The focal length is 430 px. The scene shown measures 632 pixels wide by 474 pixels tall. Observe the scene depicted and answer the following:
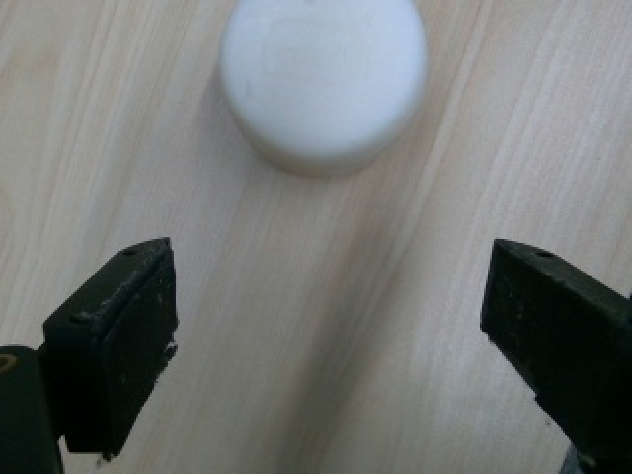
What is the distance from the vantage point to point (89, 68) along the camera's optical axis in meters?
0.166

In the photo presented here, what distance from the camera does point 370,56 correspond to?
12.4 centimetres

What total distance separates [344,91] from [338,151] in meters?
0.017

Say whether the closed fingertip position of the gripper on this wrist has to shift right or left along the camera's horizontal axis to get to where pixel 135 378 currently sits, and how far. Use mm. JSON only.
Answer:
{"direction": "left", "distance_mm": 35}

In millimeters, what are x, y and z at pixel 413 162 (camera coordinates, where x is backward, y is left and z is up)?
(-160, -36, 27)

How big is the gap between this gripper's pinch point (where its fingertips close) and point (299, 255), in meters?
0.048

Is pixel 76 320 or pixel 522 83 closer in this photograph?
pixel 76 320

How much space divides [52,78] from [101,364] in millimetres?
152

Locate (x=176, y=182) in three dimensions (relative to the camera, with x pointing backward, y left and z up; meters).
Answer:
(-0.164, 0.054, 0.021)

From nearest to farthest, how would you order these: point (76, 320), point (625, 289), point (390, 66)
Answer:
point (76, 320)
point (390, 66)
point (625, 289)

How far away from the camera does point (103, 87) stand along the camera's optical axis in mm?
166

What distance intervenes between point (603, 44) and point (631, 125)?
3.0 cm

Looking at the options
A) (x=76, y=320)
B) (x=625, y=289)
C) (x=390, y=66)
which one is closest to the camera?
(x=76, y=320)

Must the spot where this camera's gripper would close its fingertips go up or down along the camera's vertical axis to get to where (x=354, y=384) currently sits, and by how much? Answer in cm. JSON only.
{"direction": "down", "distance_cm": 4.7}

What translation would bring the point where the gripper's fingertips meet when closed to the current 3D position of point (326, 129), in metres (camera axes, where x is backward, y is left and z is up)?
(-0.011, 0.000, 0.039)

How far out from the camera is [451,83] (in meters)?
0.159

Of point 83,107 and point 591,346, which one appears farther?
point 83,107

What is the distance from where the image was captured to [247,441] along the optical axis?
0.161 metres

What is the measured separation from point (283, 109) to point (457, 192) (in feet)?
0.238

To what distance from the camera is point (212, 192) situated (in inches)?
6.42

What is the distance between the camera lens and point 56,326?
0.204ft

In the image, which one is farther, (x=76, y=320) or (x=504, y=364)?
(x=504, y=364)

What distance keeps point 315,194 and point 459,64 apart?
0.071 meters

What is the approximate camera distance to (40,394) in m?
0.056

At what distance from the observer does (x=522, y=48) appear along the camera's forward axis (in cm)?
15.8

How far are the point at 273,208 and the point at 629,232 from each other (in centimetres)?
12.6

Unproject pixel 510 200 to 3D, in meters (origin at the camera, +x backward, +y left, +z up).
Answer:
(-0.158, -0.070, 0.013)
